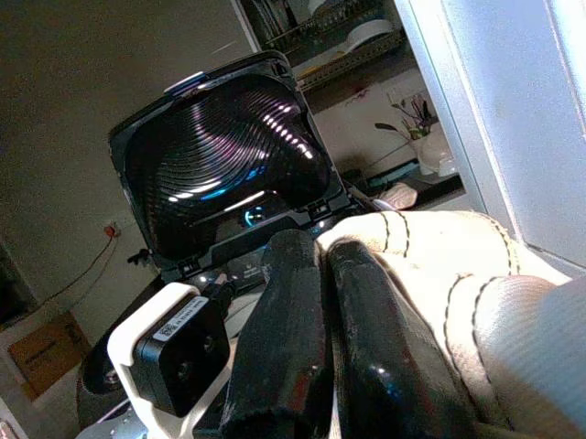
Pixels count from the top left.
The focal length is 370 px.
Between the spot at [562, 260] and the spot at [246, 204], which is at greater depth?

spot at [246, 204]

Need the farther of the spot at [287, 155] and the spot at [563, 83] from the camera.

spot at [287, 155]

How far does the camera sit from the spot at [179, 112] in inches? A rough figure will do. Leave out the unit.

31

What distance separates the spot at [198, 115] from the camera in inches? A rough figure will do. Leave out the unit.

31

